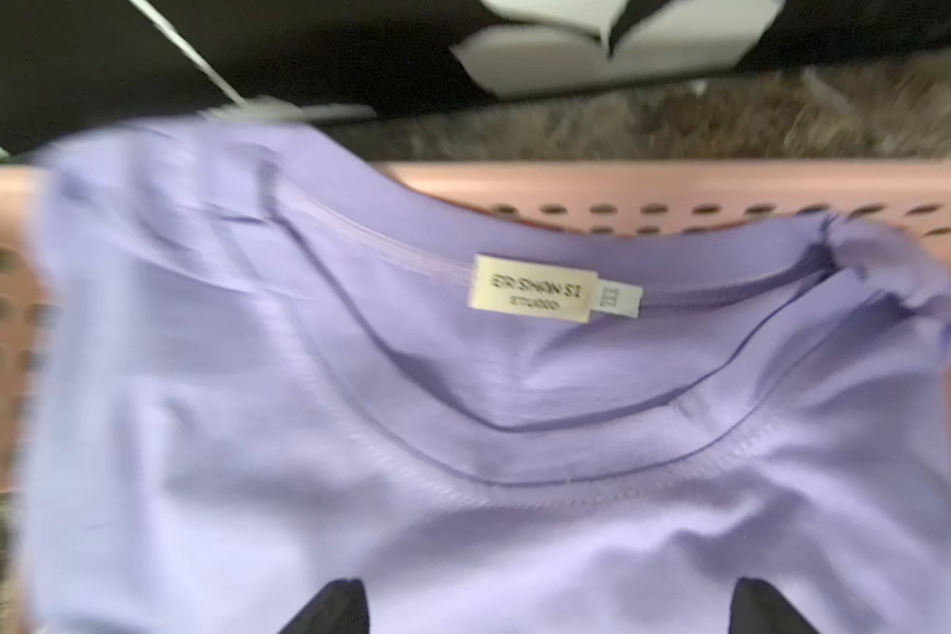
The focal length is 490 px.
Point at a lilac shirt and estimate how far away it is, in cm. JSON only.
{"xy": [292, 426], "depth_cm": 14.4}
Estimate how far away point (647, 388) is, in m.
0.142
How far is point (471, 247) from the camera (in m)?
0.145
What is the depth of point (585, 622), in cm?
13.4
